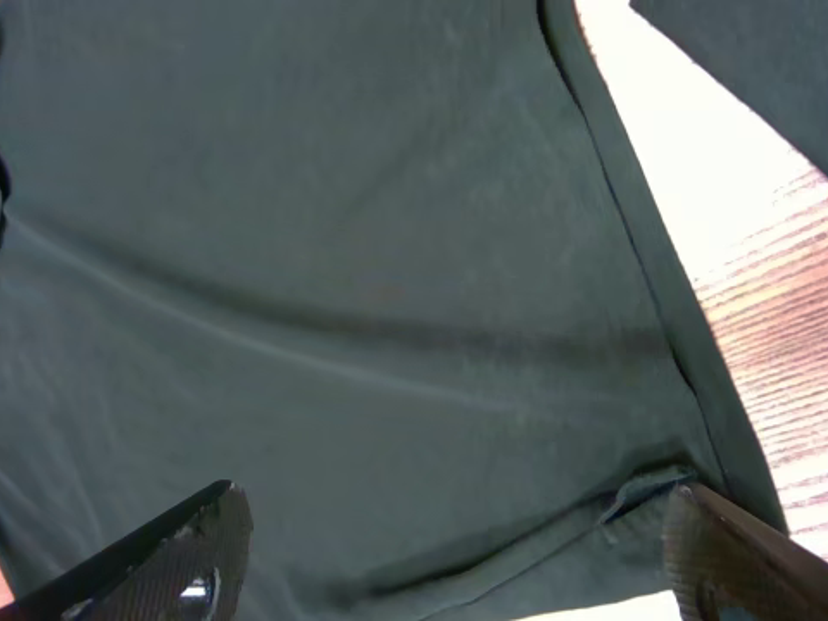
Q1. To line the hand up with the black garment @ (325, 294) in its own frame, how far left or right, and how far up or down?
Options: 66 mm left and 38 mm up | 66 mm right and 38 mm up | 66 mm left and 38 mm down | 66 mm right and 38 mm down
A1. 66 mm left and 38 mm down

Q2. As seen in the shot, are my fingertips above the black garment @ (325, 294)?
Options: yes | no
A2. no

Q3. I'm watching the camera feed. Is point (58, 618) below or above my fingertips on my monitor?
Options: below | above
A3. below

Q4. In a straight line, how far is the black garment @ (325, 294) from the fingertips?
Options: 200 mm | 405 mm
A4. 200 mm

